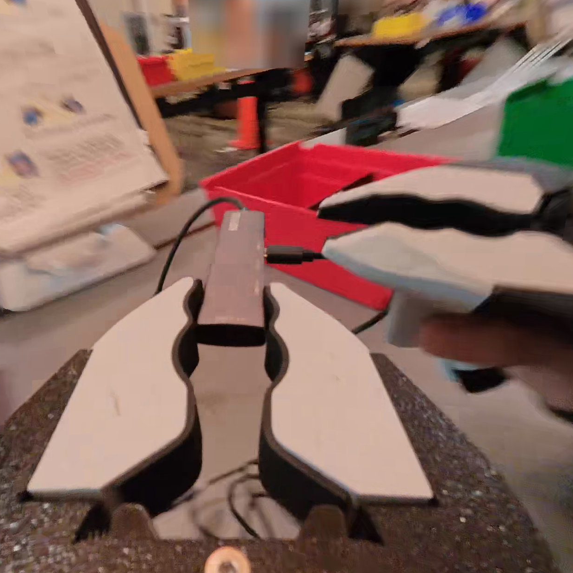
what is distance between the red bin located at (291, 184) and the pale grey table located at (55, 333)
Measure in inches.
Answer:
17.1 in
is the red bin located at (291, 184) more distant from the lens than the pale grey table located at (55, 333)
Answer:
yes
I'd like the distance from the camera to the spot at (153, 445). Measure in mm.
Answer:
64 mm
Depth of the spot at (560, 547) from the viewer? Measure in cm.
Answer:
23.7 cm
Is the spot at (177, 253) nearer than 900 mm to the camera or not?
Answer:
yes
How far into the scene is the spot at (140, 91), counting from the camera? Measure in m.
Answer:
0.504 m
